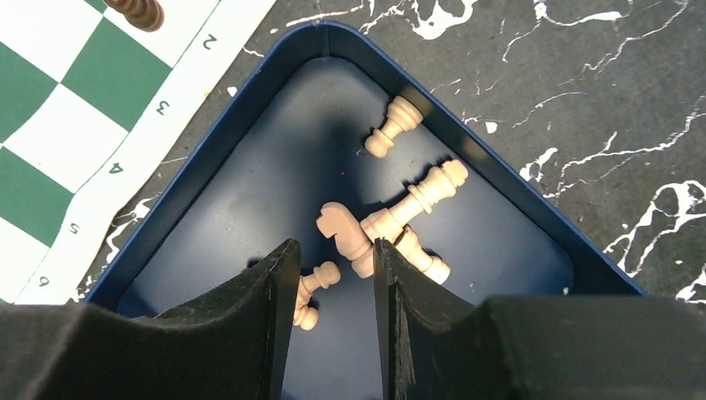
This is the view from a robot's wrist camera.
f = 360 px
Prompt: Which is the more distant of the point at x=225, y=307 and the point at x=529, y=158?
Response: the point at x=529, y=158

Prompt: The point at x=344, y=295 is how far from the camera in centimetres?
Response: about 18.8 centimetres

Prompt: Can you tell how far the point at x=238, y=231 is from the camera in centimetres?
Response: about 17.9 centimetres

